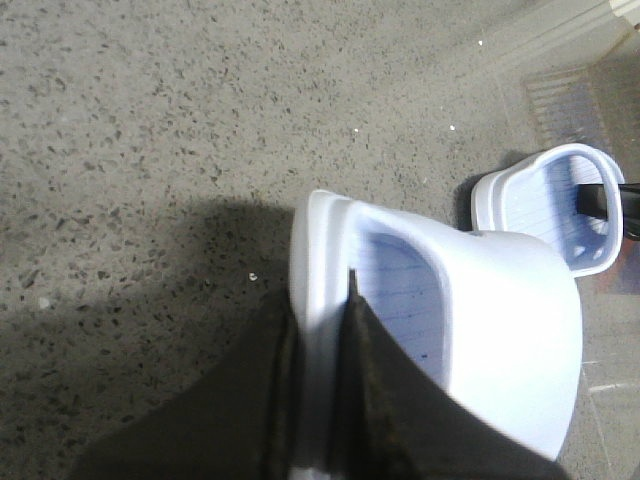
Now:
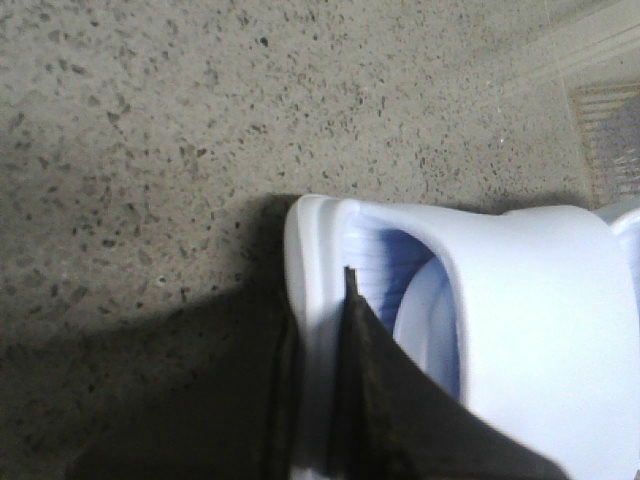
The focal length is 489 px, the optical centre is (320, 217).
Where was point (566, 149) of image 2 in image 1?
[519, 131]
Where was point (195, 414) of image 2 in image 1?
on the gripper
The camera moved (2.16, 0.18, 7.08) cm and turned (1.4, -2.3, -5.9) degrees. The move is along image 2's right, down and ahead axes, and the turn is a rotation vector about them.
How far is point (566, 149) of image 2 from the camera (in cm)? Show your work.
In image 1: (519, 131)
Lens distortion: small
Without the rotation = (519, 131) rotated by (-1.4, 2.3, 5.9) degrees = (549, 164)
Shift in x = 549 - 566 = -17 px
Pixels from centre = 549 - 320 = 229 px
Depth = (focal length * move right - pixels from centre * move ahead) / shift = (489 * 2.16 - 229 * 7.08) / (-17) = (1056.24 - 1621.32) / (-17) = -565.08 / (-17) = 33.2 cm
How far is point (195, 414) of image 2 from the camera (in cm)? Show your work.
In image 1: it moves with the camera, so can't triangulate
Depth ~ 6.7 cm
